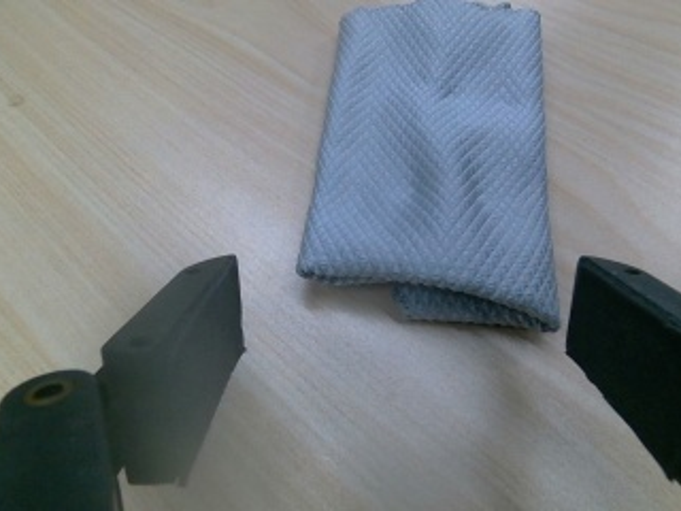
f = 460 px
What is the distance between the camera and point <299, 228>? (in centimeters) About 15 cm
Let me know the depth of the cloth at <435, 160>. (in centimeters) About 14 cm
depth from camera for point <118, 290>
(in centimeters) About 14 cm
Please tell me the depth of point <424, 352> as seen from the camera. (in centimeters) About 12 cm
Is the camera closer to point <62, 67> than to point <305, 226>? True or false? False
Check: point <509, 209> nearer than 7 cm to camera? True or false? False
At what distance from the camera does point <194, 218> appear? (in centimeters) About 15 cm
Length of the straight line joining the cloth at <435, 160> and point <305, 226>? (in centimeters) About 4 cm
